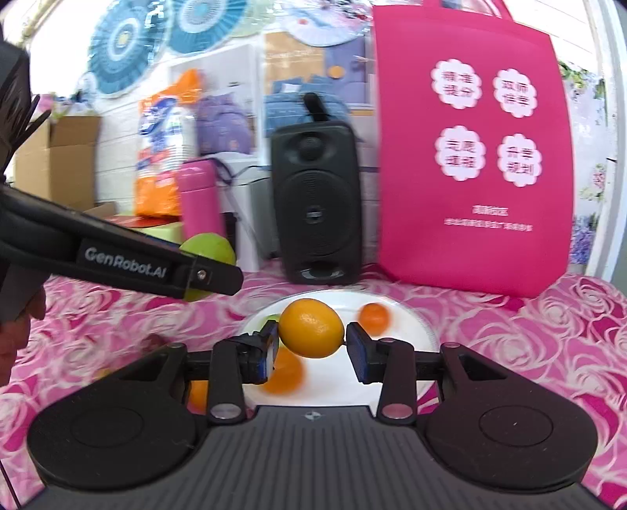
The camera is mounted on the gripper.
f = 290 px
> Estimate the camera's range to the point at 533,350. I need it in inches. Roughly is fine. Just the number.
10
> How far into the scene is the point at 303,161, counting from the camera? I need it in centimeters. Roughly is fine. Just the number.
37
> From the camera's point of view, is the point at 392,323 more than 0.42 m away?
no
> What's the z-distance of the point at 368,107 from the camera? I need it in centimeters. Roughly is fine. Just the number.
43
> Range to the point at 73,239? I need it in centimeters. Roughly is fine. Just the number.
7
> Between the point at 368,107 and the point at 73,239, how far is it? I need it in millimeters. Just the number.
462
